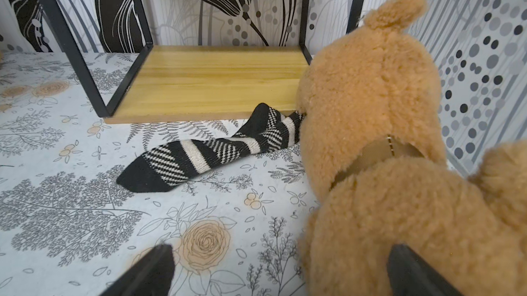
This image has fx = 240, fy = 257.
[request] The gripper must shift which way to line up with the tan plush dog located at (488, 227), left or right? Reply in plain English.
[reply] To line up with the tan plush dog located at (488, 227), the gripper must shift right.
[request] The black-and-white striped sock located at (166, 166) sideways from the fingers: how far? Reply in plain English.
[reply] Seen from the wrist camera, the black-and-white striped sock located at (166, 166) is offset from the fingertips by 11 cm left.
[request] please estimate depth for the black-and-white striped sock located at (166, 166)
Reply in plain English.
[reply] The black-and-white striped sock located at (166, 166) has a depth from the camera of 22 cm.
